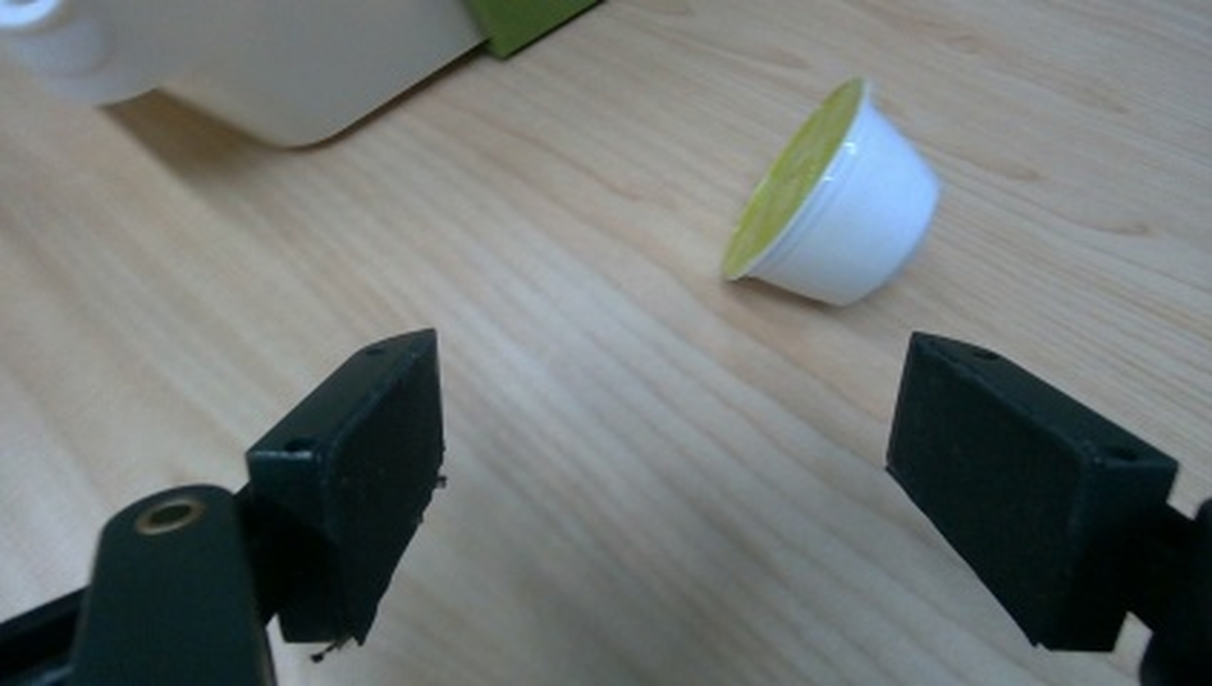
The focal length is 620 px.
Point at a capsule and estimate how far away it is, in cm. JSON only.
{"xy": [830, 201], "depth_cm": 13.2}
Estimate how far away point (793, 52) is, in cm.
22.5
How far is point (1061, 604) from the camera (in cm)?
6.6
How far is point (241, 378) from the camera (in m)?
0.141
